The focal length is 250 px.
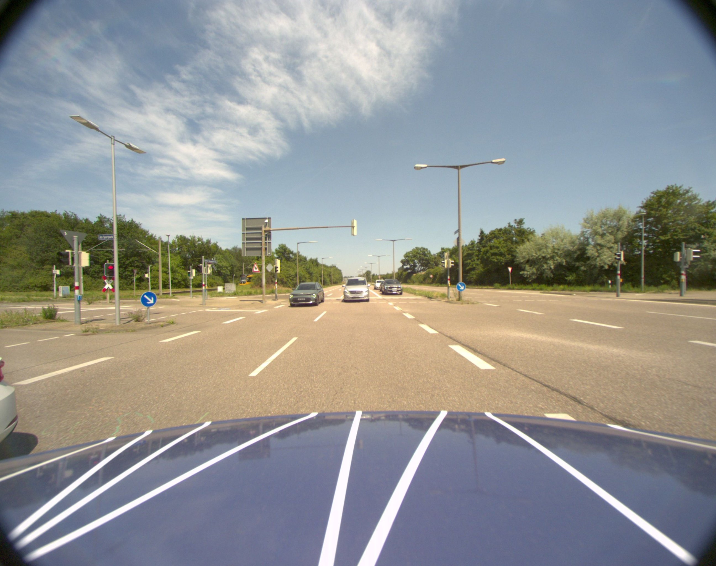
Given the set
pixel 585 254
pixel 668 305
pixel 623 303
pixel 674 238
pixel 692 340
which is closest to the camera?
pixel 692 340

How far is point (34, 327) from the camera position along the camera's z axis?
10.3m

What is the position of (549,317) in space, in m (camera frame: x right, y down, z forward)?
(7.17, 1.20, 9.49)

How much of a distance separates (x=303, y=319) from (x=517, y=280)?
36203 millimetres

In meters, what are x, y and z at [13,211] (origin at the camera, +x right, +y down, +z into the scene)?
(-58.74, -12.64, 42.64)

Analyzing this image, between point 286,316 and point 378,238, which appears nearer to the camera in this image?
point 286,316

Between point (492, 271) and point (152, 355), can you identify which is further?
point (492, 271)

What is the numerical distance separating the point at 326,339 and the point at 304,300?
29.0 ft

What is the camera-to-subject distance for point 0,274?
3484cm

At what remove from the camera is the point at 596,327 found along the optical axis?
7508 millimetres

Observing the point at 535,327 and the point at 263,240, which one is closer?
the point at 535,327

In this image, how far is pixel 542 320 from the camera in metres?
8.95

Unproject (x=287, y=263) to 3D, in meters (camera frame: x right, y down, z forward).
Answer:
(-15.96, -5.02, 56.07)

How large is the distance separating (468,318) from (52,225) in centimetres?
6039

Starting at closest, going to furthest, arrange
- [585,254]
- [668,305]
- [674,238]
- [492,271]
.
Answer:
[668,305] < [674,238] < [585,254] < [492,271]

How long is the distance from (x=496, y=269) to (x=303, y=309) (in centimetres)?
3752

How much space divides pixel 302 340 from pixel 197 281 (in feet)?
195

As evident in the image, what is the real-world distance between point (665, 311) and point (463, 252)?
1640 inches

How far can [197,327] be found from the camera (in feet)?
32.6

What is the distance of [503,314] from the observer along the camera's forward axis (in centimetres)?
1071

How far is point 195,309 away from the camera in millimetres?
16404

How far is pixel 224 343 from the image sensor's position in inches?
281

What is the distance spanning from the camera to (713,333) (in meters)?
6.45
